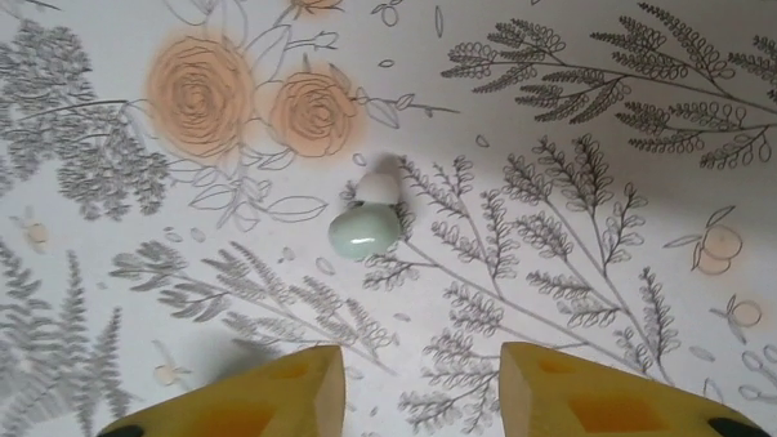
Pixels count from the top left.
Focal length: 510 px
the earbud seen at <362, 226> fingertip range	6 centimetres
